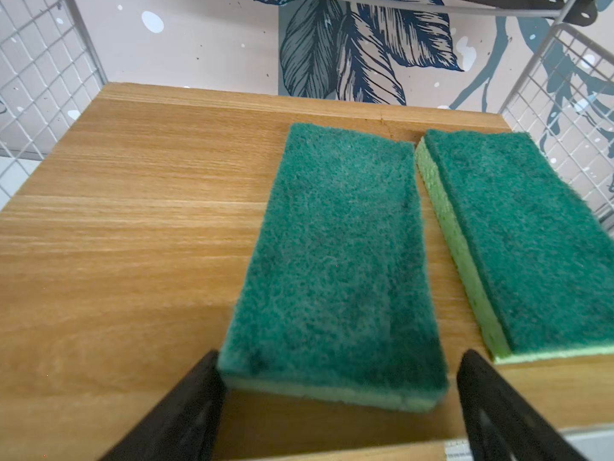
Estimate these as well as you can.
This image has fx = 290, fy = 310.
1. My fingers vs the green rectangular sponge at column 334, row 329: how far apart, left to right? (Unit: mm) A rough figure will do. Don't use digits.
Left one millimetre.
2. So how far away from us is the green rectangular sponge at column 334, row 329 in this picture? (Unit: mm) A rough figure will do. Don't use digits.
Ninety-three millimetres.
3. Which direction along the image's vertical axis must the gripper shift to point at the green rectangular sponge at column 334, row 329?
Up.
